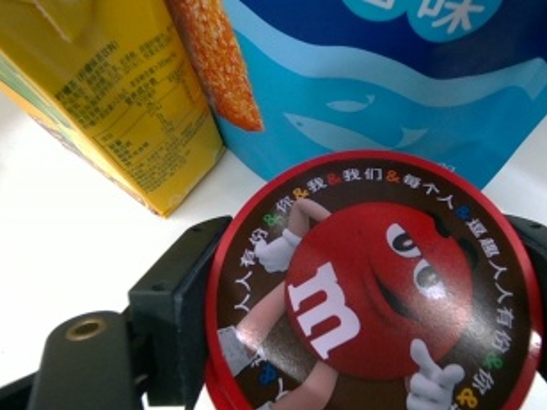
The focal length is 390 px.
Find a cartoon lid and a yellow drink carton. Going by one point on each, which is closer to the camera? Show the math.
Cartoon lid: pixel (372, 293), depth: about 7.5 cm
Yellow drink carton: pixel (95, 98), depth: about 9.9 cm
Comparison: 7.5 < 9.9
Closer to the camera: cartoon lid
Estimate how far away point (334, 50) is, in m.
0.090
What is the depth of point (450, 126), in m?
0.107
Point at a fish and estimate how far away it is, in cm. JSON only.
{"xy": [416, 80], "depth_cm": 8.9}
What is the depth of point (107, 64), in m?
0.097
